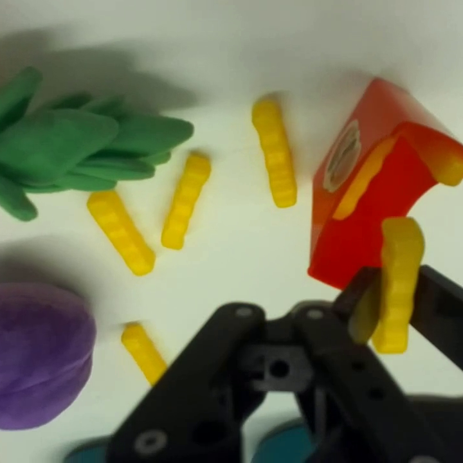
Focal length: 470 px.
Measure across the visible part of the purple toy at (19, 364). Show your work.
Actual span: about 7.6 cm
Endpoints: (19, 283), (19, 429)
Span in pixels = 429 - 283 = 146 px
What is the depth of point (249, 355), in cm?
11.0
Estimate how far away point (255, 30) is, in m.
0.194
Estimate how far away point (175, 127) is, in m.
0.194
